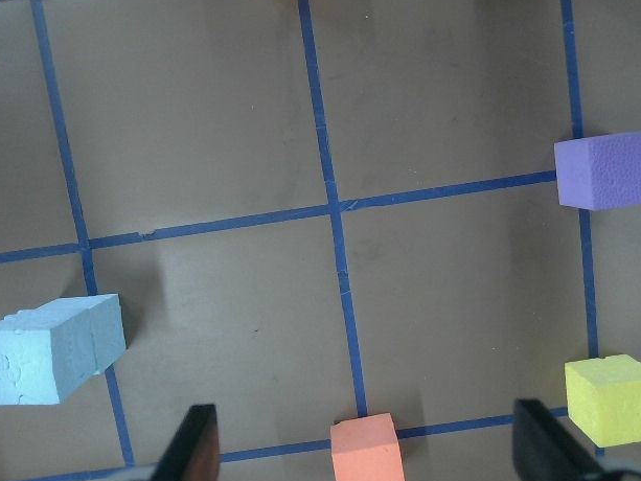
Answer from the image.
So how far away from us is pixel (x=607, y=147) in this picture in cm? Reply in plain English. About 38.9 centimetres from the camera.
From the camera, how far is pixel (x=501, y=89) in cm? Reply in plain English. I'd estimate 44.5 centimetres.
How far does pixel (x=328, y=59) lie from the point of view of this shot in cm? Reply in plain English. 44.4 centimetres from the camera.
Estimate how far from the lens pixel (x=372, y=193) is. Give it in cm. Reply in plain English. It's 46.2 centimetres away.
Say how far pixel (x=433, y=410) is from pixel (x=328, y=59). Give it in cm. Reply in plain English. ~36.1 centimetres
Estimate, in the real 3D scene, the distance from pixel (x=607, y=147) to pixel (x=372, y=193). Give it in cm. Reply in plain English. Just about 20.1 centimetres.
